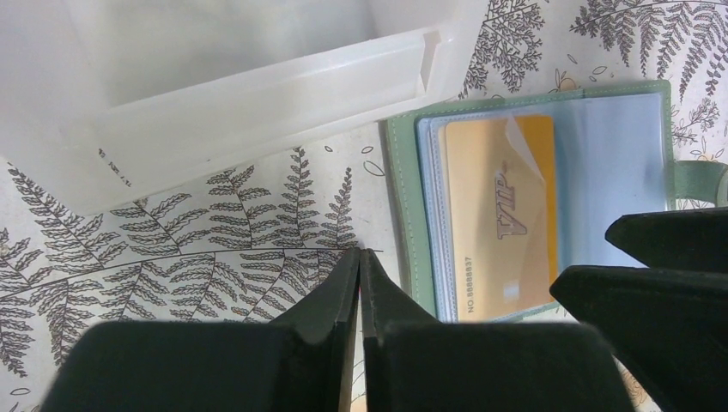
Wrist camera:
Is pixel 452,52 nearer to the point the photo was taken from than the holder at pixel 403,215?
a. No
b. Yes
b. Yes
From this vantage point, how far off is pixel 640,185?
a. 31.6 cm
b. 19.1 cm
b. 19.1 cm
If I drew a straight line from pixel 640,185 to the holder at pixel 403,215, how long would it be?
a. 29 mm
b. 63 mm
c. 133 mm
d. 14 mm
c. 133 mm
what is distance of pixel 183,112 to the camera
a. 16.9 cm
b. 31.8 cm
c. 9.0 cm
c. 9.0 cm
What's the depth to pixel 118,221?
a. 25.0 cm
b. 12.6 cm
b. 12.6 cm
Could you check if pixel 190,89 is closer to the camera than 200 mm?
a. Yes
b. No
a. Yes
